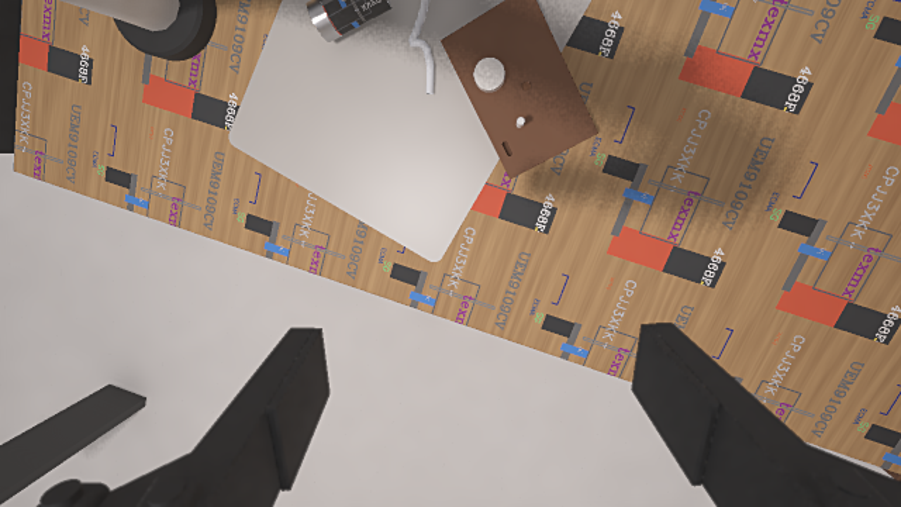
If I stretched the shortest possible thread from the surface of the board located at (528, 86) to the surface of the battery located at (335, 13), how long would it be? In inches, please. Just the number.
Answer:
1.9
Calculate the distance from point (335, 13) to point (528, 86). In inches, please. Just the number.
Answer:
6.5
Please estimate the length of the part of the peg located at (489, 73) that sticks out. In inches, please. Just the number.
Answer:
0.5
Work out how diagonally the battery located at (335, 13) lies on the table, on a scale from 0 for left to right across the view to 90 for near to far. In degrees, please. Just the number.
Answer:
24
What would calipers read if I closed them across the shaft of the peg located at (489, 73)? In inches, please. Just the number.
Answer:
0.9
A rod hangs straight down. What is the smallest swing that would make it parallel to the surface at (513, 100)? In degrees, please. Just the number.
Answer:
90
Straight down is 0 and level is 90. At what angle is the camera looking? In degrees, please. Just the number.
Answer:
14
